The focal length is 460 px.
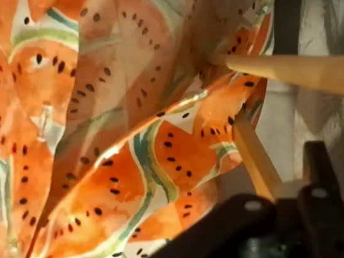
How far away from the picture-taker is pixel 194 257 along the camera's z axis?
0.100 meters

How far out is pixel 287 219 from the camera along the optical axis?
4.71 inches

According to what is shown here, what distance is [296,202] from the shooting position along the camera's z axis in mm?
125

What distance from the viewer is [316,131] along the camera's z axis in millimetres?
407

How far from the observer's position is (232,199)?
122 millimetres

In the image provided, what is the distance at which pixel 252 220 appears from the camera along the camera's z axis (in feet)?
0.362
